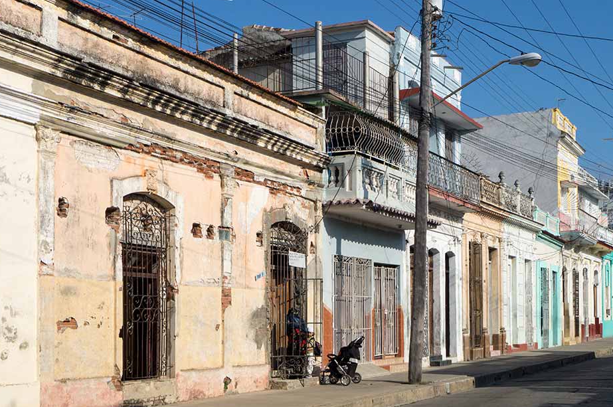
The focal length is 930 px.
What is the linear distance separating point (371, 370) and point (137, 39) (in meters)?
9.76

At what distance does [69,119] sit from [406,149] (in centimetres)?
1211

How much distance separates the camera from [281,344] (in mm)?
17404

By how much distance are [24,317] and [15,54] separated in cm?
312

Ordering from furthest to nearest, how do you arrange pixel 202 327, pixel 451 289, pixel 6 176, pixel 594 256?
pixel 594 256
pixel 451 289
pixel 202 327
pixel 6 176

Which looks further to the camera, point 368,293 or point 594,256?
point 594,256

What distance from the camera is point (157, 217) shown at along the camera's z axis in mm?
13821

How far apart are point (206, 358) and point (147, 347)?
54.1 inches

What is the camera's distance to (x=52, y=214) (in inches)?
456

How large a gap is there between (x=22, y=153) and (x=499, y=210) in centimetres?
2095

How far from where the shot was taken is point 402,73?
2545 cm

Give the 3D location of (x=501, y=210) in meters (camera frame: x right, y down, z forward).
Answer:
(6.27, 0.23, 29.93)

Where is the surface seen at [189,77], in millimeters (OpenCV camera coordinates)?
(-1840, -1986, 14619)

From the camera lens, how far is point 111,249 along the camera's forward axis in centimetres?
1273

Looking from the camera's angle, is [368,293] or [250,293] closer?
[250,293]

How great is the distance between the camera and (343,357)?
17482mm

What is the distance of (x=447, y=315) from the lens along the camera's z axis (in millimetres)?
26026

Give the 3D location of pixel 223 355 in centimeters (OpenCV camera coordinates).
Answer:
(-136, 248, 1516)

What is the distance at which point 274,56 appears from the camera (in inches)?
996

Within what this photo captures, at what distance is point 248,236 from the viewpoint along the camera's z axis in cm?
1617

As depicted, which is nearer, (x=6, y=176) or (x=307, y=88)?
(x=6, y=176)

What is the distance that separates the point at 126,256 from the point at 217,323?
2526 millimetres

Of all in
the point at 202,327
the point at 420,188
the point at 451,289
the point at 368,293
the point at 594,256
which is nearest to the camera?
the point at 202,327
